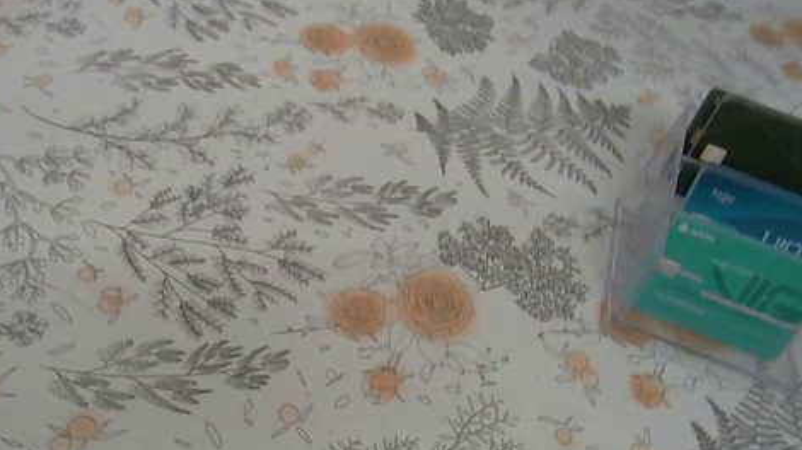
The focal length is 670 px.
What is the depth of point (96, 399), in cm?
29.5
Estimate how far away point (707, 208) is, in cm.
34.4
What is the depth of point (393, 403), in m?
0.316
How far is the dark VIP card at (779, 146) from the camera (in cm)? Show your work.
True size ≈ 3.5 cm
Edge pixels: (768, 182), (790, 116)
Size in the image = sqrt((790 - 768)^2 + (182 - 116)^2) = 70 px
Distance from the camera = focal length * true size / size in the image = 670 * 3.5 / 70 = 33.5 cm
